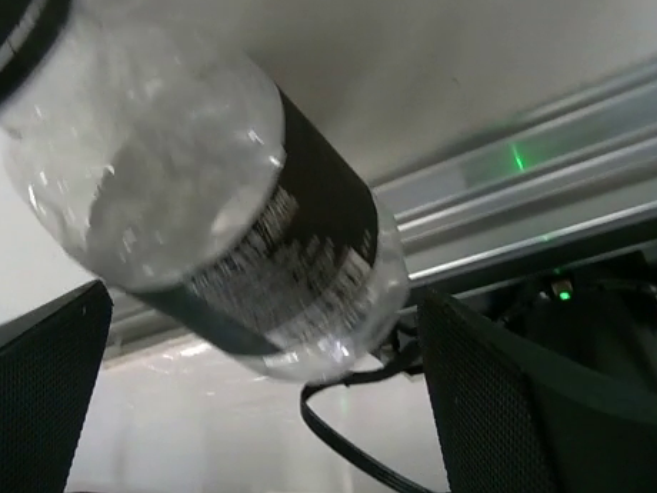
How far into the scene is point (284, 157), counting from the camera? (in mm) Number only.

109

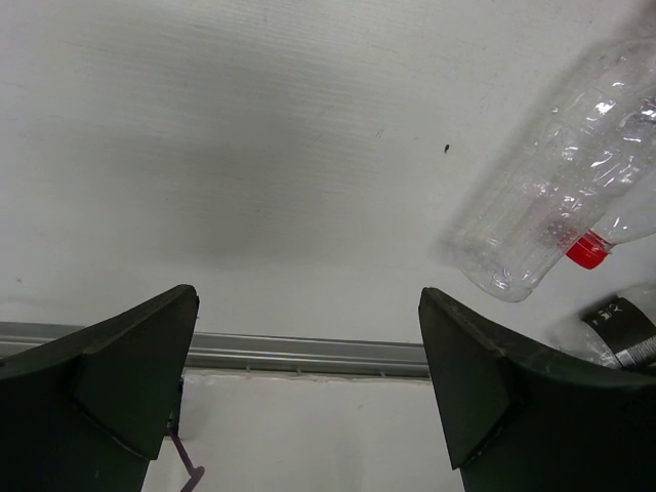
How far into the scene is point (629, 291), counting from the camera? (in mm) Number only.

398

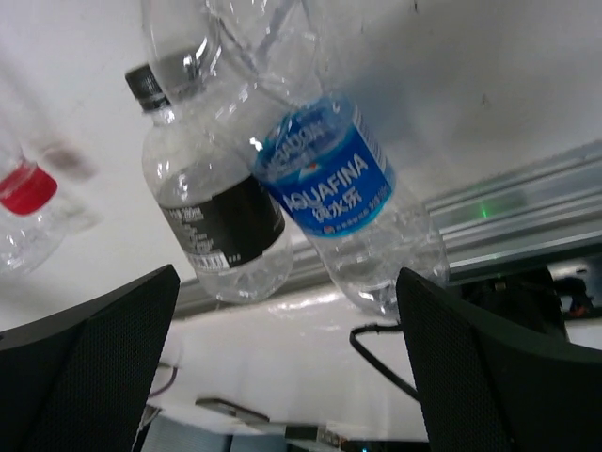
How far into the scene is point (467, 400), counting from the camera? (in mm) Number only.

86

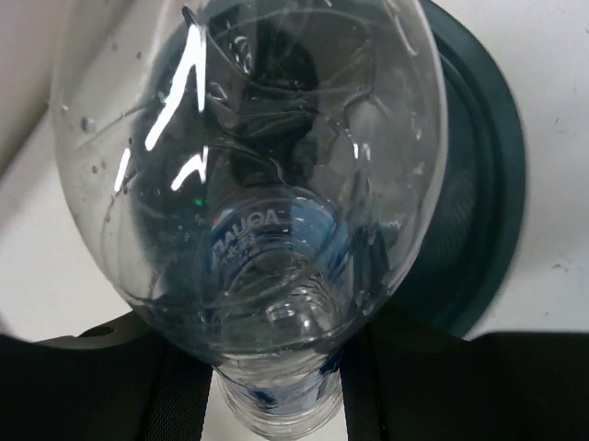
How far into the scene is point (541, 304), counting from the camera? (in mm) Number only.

389

